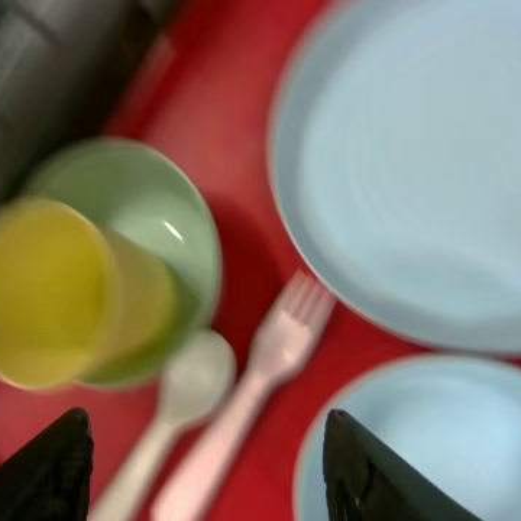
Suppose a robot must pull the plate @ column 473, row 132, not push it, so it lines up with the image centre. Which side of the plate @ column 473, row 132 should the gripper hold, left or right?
left
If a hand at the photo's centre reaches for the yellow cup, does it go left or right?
left
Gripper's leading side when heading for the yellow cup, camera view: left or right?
left
